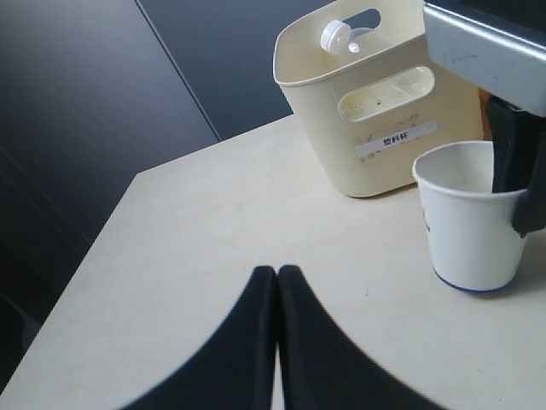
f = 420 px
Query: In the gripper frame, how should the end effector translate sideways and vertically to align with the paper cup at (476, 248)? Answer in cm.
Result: right 13.5cm and down 6.6cm
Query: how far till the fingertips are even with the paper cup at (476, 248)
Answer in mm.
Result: approx. 149mm
